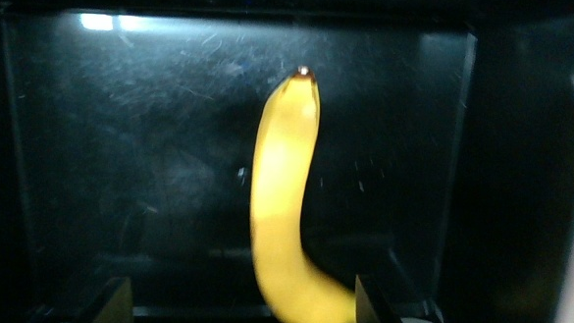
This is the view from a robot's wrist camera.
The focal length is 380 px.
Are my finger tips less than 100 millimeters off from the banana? yes
